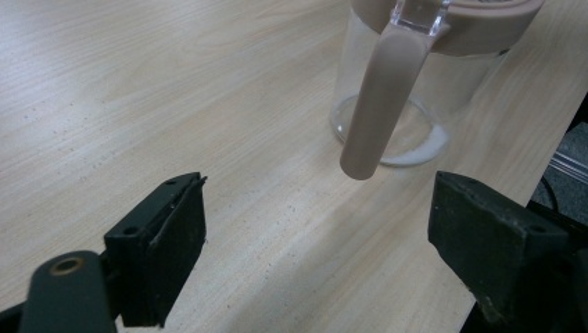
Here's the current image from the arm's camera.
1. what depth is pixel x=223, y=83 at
About 22.1 cm
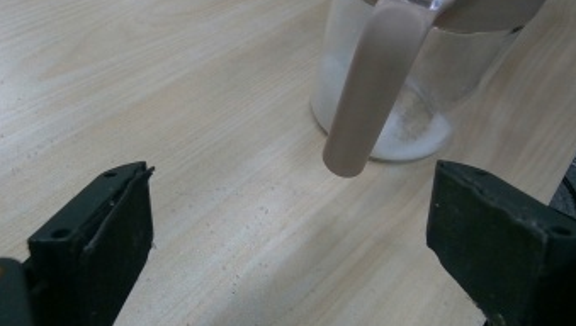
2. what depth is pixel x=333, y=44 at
About 16.6 cm
